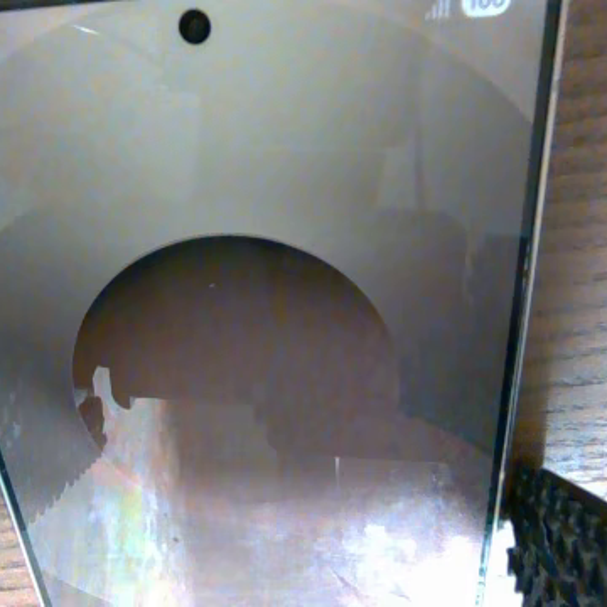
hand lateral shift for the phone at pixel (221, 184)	3 mm left
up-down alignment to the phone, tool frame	56 mm up
